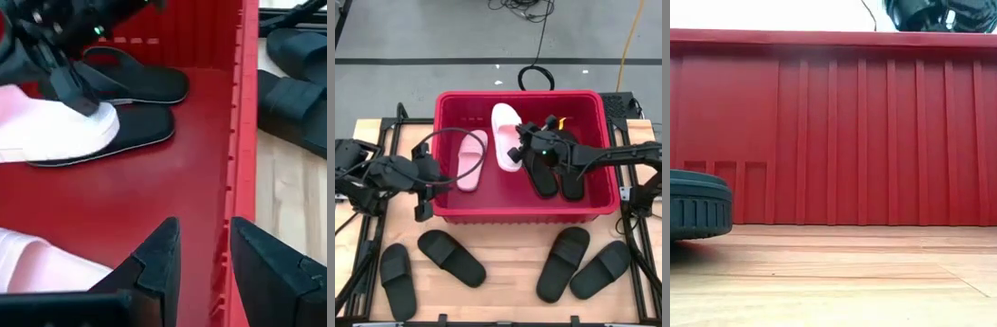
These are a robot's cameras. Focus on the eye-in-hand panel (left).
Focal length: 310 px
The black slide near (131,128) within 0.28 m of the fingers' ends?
No
